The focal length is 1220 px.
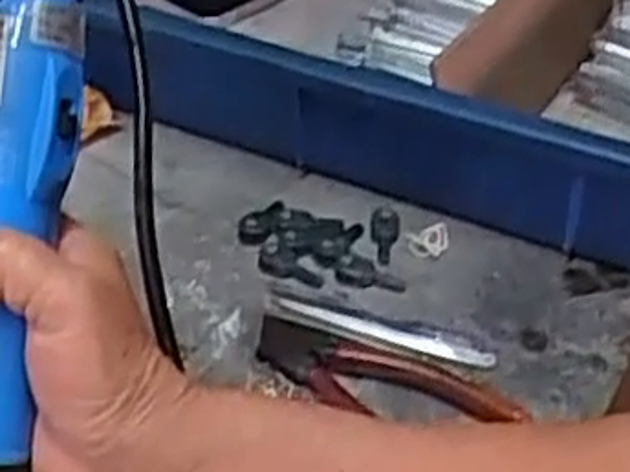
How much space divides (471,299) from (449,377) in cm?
5.1

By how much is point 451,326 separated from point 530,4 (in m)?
0.183

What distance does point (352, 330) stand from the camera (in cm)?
53.9

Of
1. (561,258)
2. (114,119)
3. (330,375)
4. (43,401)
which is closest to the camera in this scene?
(43,401)

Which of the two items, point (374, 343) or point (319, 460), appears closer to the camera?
point (319, 460)

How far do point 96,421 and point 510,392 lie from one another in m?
0.200

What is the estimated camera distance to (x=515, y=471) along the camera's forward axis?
1.281 ft

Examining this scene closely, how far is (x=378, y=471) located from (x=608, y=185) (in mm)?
204

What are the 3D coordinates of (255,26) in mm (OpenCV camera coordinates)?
(-36, -127, 736)

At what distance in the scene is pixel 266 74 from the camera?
23.21 inches

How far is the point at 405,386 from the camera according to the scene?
1.688ft

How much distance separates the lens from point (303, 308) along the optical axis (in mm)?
555

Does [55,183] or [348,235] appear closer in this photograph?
[55,183]

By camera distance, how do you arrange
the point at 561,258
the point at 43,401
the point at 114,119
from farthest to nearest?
the point at 114,119 → the point at 561,258 → the point at 43,401

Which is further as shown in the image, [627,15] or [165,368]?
[627,15]

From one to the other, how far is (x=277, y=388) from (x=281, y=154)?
0.534 feet

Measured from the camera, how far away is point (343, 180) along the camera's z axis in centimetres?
62.3

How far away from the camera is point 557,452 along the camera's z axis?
39.5 cm

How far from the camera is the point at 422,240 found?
1.906ft

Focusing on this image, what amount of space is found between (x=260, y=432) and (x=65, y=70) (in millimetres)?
132

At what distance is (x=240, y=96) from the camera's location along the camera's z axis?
61.4 centimetres

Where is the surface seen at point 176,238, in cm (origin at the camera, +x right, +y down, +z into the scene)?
(-6.8, 0.1, 60.5)

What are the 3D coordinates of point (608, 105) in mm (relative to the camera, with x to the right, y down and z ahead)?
(160, -71, 661)
